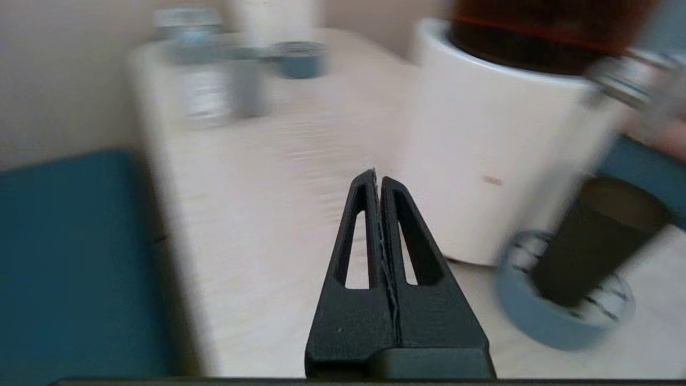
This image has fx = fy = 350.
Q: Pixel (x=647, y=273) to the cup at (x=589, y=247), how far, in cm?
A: 24.1 centimeters.
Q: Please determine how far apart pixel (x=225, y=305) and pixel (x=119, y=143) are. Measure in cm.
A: 106.4 centimeters.
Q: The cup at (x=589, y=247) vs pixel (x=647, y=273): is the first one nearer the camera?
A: Yes.
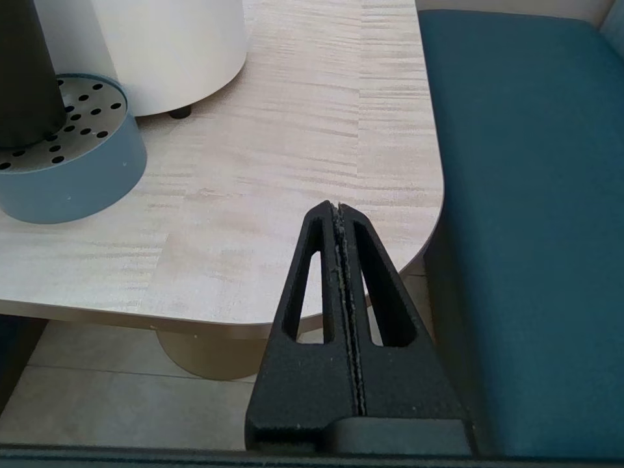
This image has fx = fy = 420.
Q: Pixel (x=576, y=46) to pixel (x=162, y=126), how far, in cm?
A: 115.6 centimeters.
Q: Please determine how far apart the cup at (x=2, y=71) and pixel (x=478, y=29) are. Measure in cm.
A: 120.5 centimeters.
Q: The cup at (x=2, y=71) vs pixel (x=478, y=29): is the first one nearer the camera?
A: Yes.
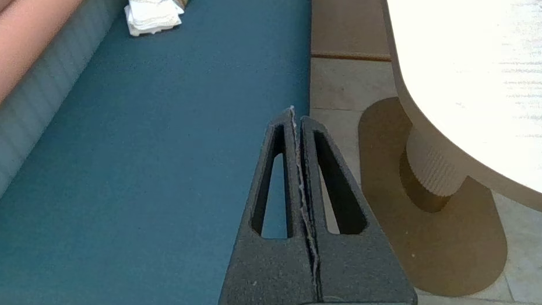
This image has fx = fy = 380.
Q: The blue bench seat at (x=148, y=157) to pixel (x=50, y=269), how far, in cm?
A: 24.5 centimeters.
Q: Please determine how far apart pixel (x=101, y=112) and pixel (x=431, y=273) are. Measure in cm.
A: 94.2 centimeters.
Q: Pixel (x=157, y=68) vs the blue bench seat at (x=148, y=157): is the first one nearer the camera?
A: No.
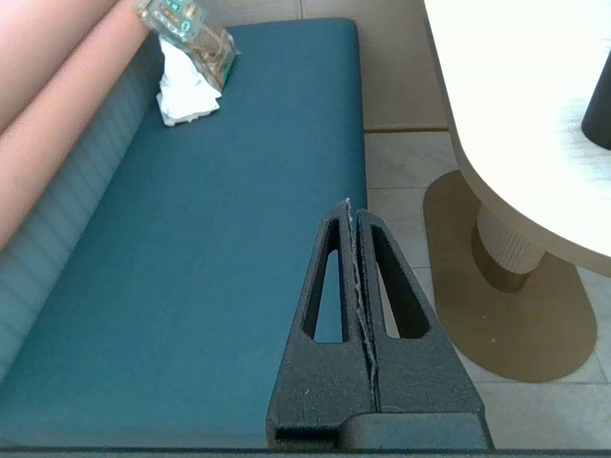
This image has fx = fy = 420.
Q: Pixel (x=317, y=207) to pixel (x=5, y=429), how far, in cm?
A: 59.8 centimeters.
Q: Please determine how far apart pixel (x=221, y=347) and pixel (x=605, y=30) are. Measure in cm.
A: 65.6 centimeters.
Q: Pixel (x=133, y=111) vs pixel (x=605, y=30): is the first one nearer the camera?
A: No.
